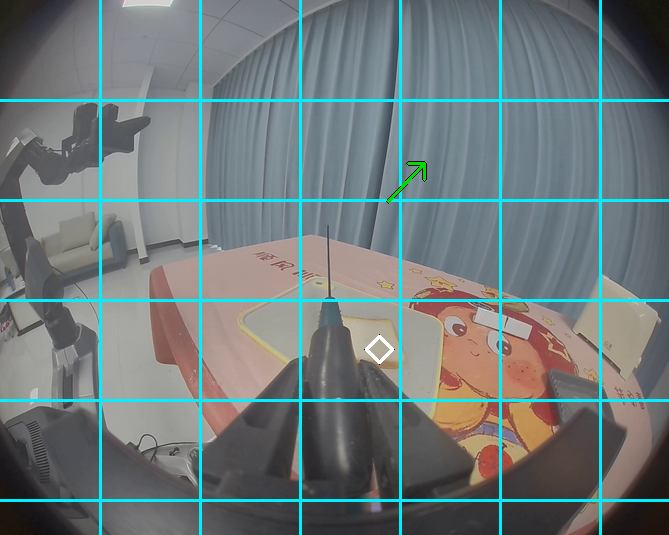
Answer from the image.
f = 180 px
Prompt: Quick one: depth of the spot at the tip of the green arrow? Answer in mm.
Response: 844

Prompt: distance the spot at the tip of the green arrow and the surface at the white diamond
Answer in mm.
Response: 1019

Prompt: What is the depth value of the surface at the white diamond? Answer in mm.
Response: 194

